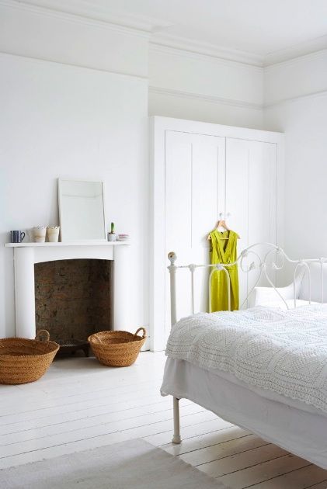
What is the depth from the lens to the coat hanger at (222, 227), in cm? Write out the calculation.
Opposite edges: (206, 237), (239, 237)
Physical size across the line of sight ~ 32.7 cm
Apparent size = 239 - 206 = 33 px
Focal length ~ 570 px
Distance from the camera = focal length * physical size / apparent size = 570 * 32.7 / 33 = 564.8 cm
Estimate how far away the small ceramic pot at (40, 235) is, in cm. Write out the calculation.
Opposite edges: (39, 226), (39, 242)
Physical size across the line of sight ~ 13.4 cm
Apparent size = 242 - 226 = 16 px
Distance from the camera = focal length * physical size / apparent size = 570 * 13.4 / 16 = 477.4 cm
